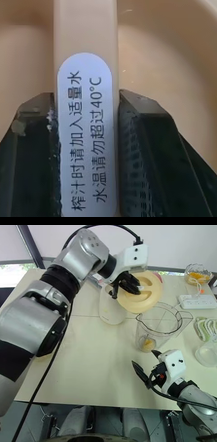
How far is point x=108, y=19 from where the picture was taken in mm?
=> Around 102mm
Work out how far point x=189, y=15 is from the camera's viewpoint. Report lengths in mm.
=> Around 115mm
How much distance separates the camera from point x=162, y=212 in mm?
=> Around 67mm
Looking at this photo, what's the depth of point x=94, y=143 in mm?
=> Around 94mm
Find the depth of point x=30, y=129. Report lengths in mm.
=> Around 75mm
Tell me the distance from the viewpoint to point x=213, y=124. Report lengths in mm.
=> Around 122mm
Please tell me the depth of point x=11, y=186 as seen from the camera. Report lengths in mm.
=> Around 66mm
